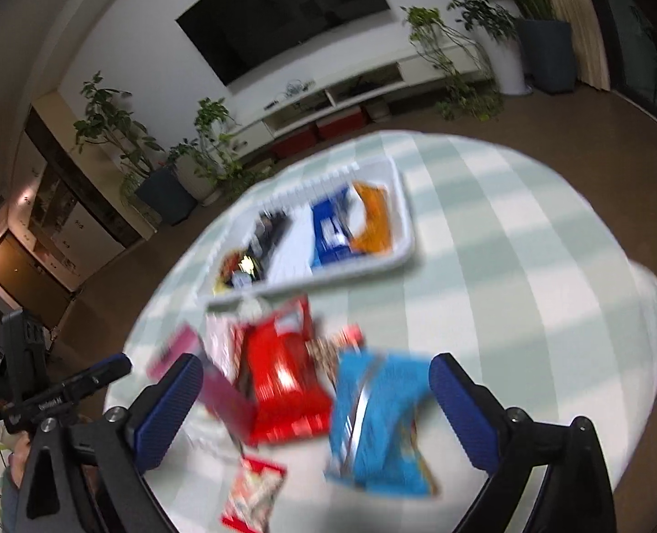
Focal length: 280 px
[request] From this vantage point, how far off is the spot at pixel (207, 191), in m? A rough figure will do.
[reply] 2.20 meters
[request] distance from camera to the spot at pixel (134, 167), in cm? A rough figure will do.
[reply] 212 centimeters
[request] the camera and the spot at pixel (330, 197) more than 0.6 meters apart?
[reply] No
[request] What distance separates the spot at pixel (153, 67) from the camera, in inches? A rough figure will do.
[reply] 62 inches
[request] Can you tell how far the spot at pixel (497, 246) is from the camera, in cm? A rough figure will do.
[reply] 22 centimeters
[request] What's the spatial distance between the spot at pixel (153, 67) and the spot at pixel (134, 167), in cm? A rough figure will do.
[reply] 100 centimeters
